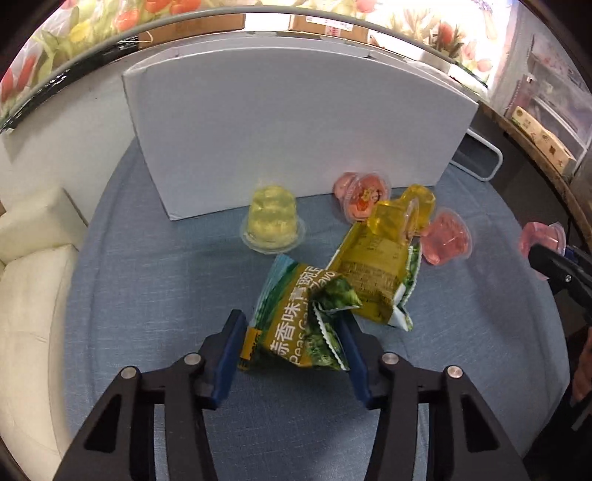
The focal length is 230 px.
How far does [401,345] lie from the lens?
127 mm

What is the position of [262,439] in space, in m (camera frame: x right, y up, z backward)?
(-0.016, -0.098, -0.092)

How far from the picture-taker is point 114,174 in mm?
192

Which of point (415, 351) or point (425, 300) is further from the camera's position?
point (425, 300)

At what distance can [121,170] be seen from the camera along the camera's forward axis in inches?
7.70

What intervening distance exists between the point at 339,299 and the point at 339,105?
0.384 ft

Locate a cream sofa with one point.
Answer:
[30, 281]

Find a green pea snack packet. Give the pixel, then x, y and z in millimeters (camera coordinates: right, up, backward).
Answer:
[296,329], at (2, -33, -98)

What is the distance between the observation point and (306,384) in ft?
0.365

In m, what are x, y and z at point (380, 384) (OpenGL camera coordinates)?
(0.030, -0.045, -0.066)

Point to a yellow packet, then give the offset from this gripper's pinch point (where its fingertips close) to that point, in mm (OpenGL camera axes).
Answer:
(374, 273), offset (48, 24, 3)

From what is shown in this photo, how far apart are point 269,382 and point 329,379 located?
3.3 cm

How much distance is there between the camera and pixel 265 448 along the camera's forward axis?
0.089 m

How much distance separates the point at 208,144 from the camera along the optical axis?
119 mm

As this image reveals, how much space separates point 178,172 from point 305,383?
0.149 meters

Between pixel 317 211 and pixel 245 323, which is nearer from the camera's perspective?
pixel 245 323

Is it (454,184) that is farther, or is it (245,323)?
(454,184)

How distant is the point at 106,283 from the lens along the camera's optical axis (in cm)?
12.6

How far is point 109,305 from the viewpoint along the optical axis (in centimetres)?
11.8

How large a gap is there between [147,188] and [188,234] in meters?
0.083
